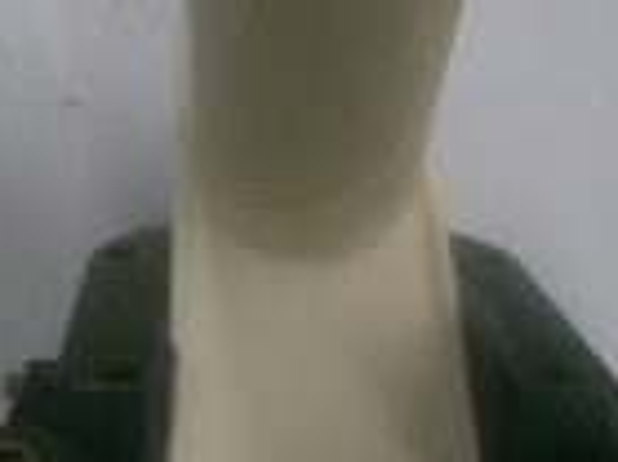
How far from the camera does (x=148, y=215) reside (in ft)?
0.614

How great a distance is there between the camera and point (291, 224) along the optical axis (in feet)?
0.320

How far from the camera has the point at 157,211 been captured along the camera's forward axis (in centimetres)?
18.9

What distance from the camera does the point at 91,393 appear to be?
7.8cm

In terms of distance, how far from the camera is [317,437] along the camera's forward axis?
0.085 metres

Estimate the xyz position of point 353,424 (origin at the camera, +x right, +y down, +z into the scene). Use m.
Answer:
(0.004, 0.017, 0.086)

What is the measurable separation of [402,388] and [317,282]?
1.4 centimetres

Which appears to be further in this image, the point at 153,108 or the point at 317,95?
the point at 153,108

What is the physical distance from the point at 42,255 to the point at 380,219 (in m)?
0.092

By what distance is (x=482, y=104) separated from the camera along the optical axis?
0.254 m

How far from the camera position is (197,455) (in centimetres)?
8.3

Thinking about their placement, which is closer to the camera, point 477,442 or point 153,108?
point 477,442

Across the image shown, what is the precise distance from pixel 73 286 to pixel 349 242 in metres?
0.088

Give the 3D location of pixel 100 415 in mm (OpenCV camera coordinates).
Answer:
(-17, 15, 78)

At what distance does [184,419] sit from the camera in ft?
0.279

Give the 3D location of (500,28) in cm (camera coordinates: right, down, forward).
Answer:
(5.2, -5.5, 27.6)

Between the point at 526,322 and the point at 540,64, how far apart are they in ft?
0.641

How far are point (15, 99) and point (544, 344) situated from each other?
13.2cm

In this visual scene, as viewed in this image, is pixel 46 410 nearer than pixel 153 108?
Yes

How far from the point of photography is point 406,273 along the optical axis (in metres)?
0.096
